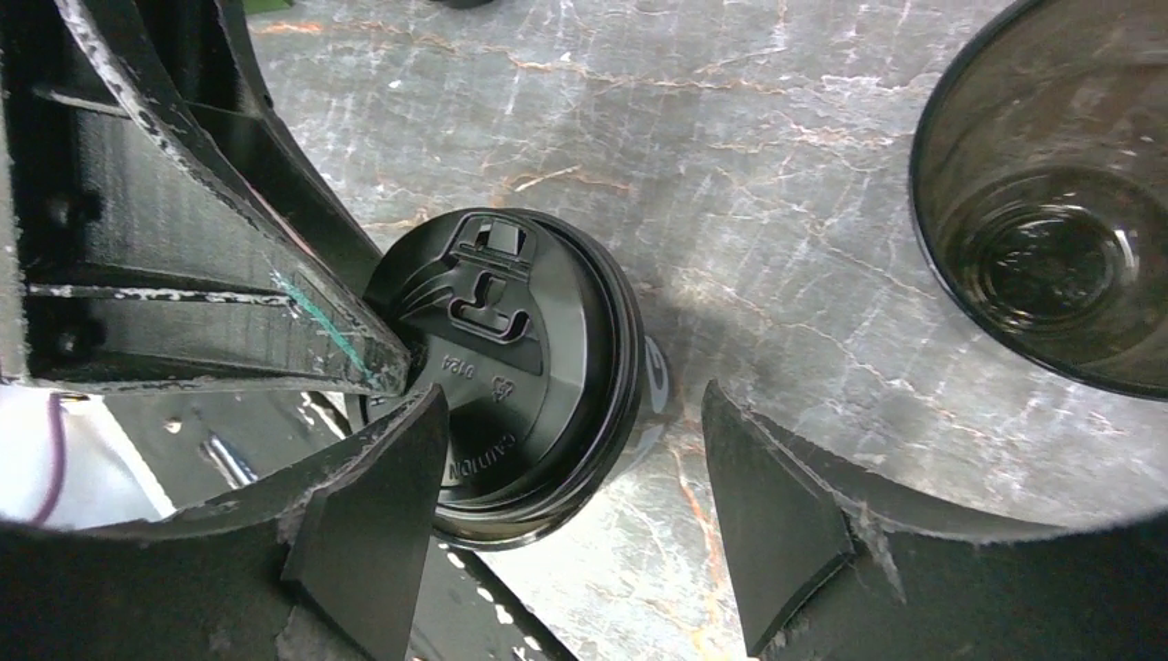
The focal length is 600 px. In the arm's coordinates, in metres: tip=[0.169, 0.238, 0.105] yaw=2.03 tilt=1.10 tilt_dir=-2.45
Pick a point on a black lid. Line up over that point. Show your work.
Black lid: pixel (500, 292)
Going straight down, the gripper lands at: (574, 399)
Error right in the image ≈ -0.018 m
Error up in the image ≈ 0.028 m
Image right, in the arm's axes = (cos(yaw), sin(yaw)) = (cos(2.03), sin(2.03)) = (-0.443, 0.896)
Image up, in the arm's axes = (-sin(yaw), cos(yaw)) = (-0.896, -0.443)
Move = error right × image right + error up × image up = -0.018 × (-0.443, 0.896) + 0.028 × (-0.896, -0.443) = (-0.017, -0.029) m
New position = tip + move = (0.169, 0.238) + (-0.017, -0.029) = (0.152, 0.209) m
Length of the move = √((-0.017)² + (-0.029)²) = 0.034 m
Already lined up (within 0.02 m)? 0.034 ≥ 0.02, so no
